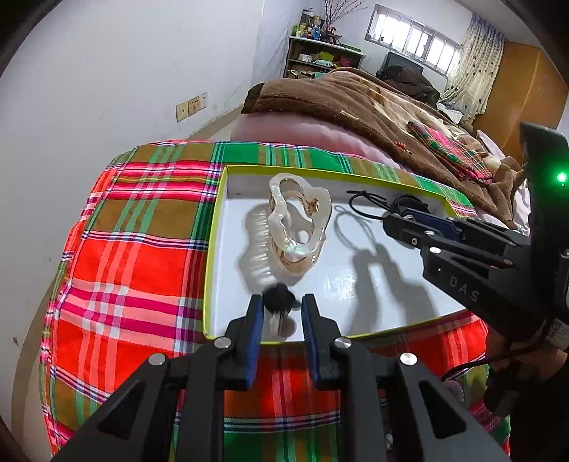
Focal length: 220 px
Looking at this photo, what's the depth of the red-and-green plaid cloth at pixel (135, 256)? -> Estimated at 0.151 meters.
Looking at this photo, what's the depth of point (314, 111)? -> Estimated at 0.366 meters.
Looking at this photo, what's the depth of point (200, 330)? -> Estimated at 0.133 meters.
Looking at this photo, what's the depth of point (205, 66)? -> Estimated at 0.807 meters.
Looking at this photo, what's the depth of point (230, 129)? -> Estimated at 1.274 meters.
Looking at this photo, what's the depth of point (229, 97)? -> Estimated at 1.162 meters.
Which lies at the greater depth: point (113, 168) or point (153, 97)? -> Farther: point (153, 97)
